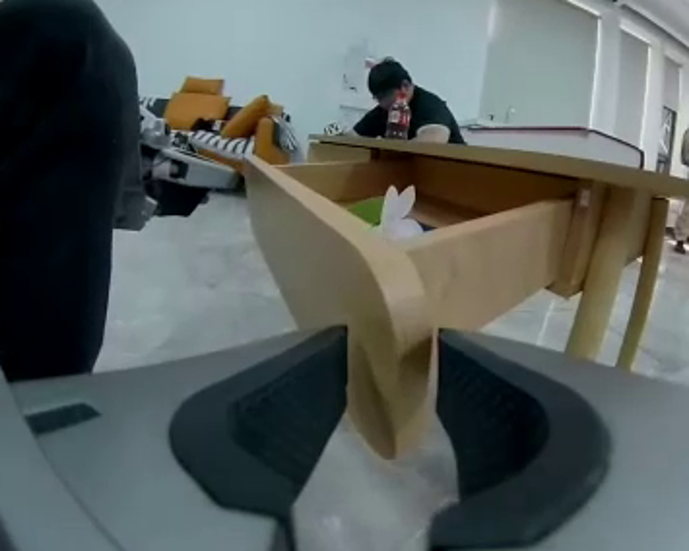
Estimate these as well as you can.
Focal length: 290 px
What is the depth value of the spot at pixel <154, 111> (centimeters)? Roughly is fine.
219 centimeters.
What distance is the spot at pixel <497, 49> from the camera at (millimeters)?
1983 millimeters.
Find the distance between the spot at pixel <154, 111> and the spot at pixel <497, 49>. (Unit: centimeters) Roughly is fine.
332 centimeters.
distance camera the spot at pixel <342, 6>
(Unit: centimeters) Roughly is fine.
182 centimeters.
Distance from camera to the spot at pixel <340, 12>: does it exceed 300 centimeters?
No.
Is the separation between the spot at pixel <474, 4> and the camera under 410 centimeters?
Yes.
